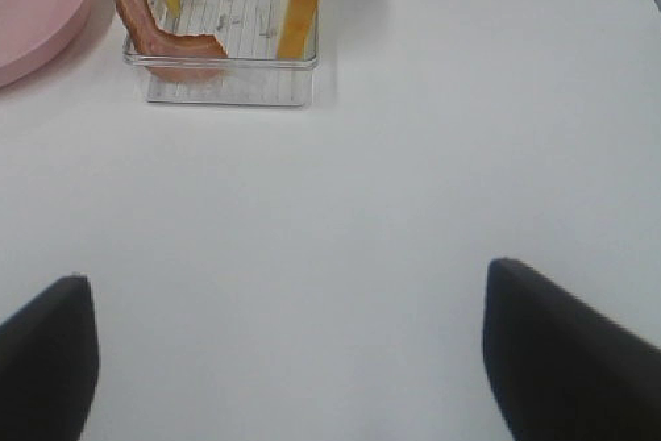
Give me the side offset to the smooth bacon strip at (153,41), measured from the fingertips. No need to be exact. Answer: left by 8 cm
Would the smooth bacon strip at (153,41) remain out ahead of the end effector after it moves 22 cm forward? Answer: yes
